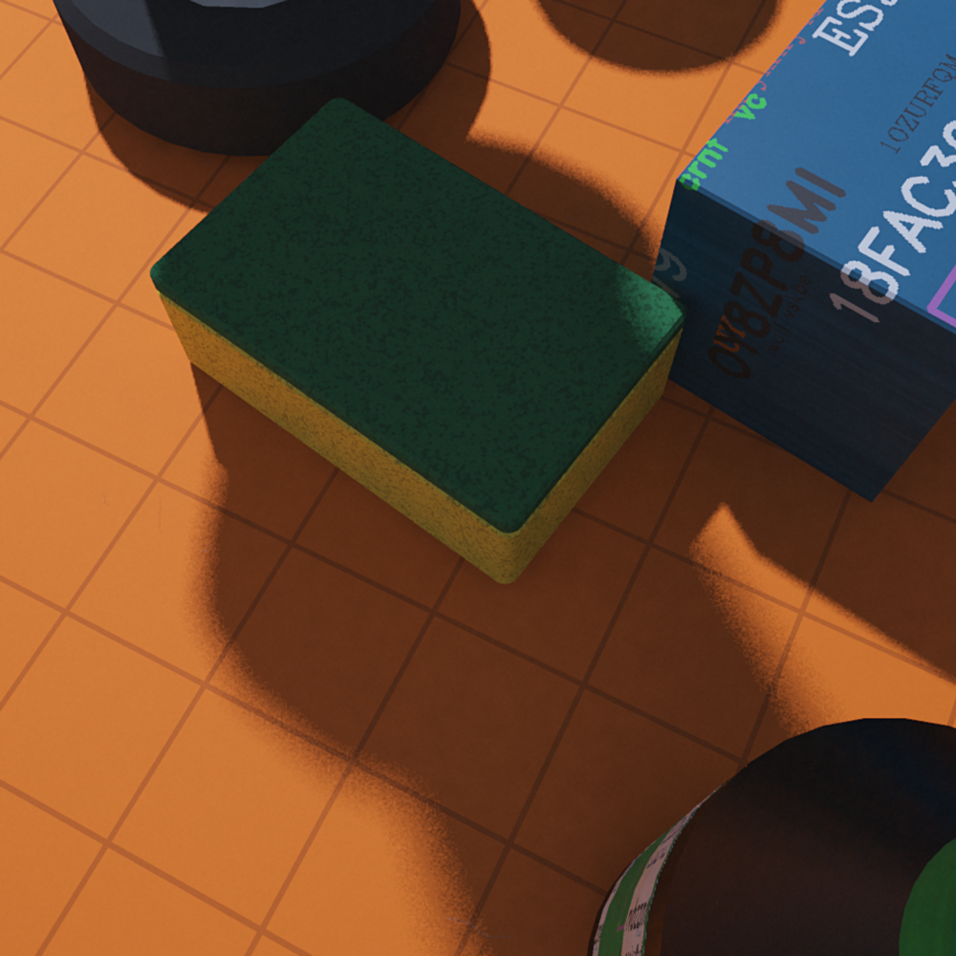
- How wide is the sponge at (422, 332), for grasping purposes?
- About 8.0 cm.
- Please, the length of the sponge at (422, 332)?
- About 11.5 cm.
